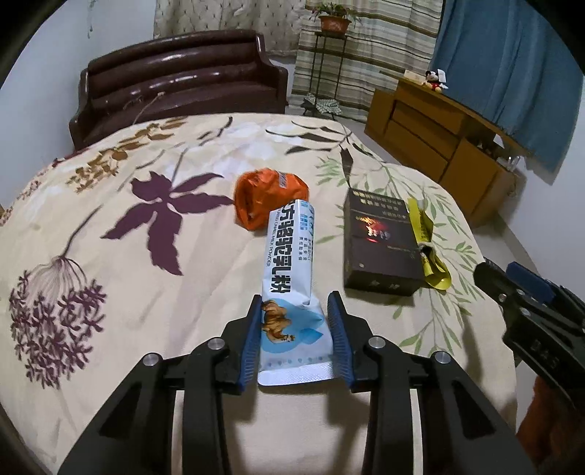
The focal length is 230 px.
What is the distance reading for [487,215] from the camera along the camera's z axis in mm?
1129

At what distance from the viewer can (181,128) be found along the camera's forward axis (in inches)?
12.96

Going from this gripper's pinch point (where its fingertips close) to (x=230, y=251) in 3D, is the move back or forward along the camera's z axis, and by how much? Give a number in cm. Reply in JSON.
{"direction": "forward", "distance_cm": 2.2}

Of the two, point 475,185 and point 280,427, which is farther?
point 475,185

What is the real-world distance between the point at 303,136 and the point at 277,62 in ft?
7.935

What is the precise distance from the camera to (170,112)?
1238 millimetres

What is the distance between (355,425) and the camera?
89mm

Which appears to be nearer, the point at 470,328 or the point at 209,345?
the point at 209,345

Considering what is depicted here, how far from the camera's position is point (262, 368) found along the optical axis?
0.327 feet

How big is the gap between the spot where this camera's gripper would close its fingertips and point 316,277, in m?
0.027

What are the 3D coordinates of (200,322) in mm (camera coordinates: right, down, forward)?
(-56, 45, 118)

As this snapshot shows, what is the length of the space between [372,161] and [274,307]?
249 millimetres

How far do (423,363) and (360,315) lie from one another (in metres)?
0.069

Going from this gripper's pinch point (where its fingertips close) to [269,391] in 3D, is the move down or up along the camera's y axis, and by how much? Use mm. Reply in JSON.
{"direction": "down", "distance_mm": 42}

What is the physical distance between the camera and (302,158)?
0.245 metres

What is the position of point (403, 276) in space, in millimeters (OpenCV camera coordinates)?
(69, 19, 131)

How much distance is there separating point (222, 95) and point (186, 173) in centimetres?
167.1

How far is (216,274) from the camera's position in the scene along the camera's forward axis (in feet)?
0.459

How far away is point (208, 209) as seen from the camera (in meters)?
0.175

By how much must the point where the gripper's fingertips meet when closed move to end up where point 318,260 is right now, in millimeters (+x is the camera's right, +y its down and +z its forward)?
(16, -25, 27)

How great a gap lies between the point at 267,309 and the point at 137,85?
7.550 ft

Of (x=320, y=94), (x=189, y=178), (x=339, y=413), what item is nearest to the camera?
(x=339, y=413)

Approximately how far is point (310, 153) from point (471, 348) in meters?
0.260

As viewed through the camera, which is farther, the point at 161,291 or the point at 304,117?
the point at 304,117

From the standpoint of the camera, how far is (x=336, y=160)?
252 mm

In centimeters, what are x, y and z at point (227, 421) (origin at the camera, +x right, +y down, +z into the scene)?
(-3.5, 9.0, 8.5)

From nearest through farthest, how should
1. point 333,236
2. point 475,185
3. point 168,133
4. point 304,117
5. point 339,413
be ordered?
point 339,413 < point 333,236 < point 168,133 < point 304,117 < point 475,185
